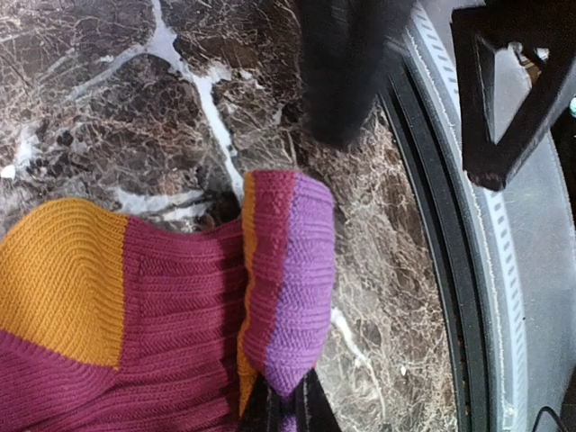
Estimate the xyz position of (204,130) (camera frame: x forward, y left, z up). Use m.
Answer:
(0.108, 0.028, 0.032)

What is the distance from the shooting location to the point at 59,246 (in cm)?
6.2

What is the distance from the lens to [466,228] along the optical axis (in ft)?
0.591

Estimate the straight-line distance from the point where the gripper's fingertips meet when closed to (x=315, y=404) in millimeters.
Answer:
26

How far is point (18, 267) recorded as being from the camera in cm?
5.5

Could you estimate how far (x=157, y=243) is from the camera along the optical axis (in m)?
0.085

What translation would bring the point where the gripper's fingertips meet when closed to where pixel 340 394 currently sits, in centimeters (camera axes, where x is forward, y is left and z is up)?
(2.2, -2.3, -2.1)

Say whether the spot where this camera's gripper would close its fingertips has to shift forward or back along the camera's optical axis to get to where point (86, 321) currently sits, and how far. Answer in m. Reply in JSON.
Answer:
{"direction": "back", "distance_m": 0.029}

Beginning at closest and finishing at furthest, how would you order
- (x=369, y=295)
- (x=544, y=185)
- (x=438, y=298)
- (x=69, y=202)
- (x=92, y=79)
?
(x=69, y=202), (x=92, y=79), (x=369, y=295), (x=438, y=298), (x=544, y=185)

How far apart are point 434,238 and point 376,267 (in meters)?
0.051

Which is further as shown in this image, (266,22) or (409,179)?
(409,179)

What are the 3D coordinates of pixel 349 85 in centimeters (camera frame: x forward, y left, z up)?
(5.2, -1.3, 2.4)

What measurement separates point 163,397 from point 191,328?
23 mm

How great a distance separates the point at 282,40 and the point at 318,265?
0.113 metres

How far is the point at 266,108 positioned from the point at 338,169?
0.041m

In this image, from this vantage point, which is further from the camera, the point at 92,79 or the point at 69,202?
the point at 92,79

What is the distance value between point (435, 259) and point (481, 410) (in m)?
0.139

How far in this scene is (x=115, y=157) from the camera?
9.2 centimetres

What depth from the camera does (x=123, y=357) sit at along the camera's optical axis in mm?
72

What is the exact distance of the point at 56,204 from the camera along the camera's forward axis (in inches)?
2.52

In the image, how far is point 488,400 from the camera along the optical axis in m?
0.172

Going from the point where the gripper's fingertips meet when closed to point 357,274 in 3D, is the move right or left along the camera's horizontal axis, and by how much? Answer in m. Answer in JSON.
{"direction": "right", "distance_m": 0.031}

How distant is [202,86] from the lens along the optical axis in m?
0.111

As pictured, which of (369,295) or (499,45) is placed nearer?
(499,45)

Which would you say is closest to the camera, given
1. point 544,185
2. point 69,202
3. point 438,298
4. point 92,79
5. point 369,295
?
point 69,202

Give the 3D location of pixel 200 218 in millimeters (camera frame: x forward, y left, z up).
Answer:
(102, 27, 0)

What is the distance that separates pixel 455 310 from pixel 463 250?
3.8 cm
